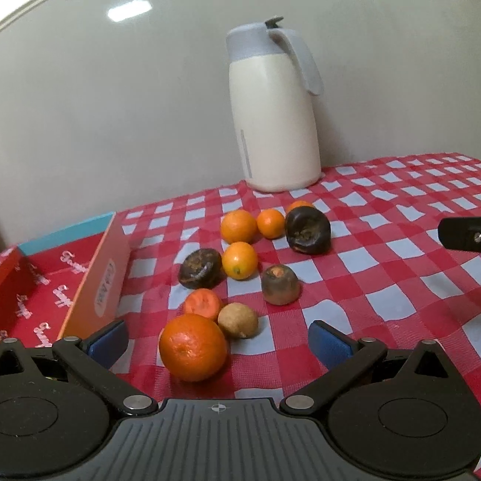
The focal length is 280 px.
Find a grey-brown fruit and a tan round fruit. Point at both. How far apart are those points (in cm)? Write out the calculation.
Grey-brown fruit: pixel (280, 285), depth ≈ 19.8 cm
Tan round fruit: pixel (238, 320), depth ≈ 17.8 cm
Gap across the image ≈ 3.8 cm
Depth gap = 19.8 − 17.8 = 2.0 cm
Distance = √(gap across the image² + depth gap²) = √(3.8² + 2.0²) = 4.3 cm
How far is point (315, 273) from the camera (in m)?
0.230
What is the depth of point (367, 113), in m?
0.447
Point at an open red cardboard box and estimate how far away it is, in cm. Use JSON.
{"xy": [34, 292], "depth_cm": 30.4}
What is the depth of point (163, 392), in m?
0.159
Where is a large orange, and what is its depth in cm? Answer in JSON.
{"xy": [193, 347], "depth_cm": 15.1}
